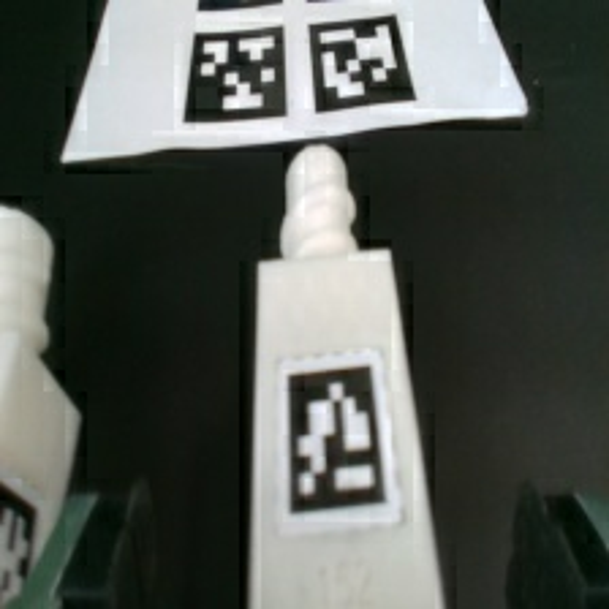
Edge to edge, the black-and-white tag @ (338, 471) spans 2.3cm.
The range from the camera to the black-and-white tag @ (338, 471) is 8.8cm.
